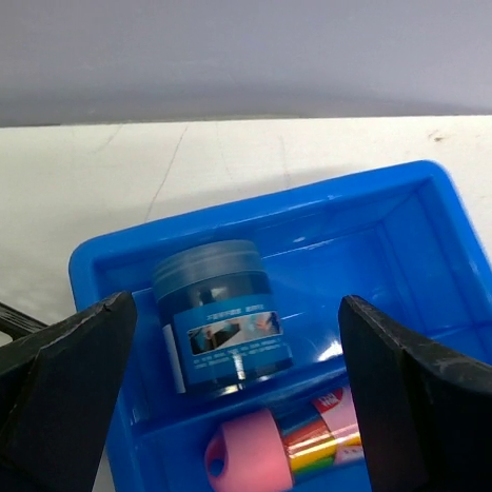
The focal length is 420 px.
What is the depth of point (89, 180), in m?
0.282
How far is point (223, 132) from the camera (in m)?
0.304
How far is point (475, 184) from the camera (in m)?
0.317
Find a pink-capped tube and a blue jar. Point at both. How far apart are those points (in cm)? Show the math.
Pink-capped tube: at (253, 458), depth ≈ 20.3 cm
Blue jar: at (221, 317), depth ≈ 19.9 cm
Gap across the image ≈ 7.2 cm
Depth gap = 20.3 - 19.9 = 0.4 cm
Straight-line distance = √(gap across the image² + depth gap²) = √(7.2² + 0.4²) = 7.2 cm
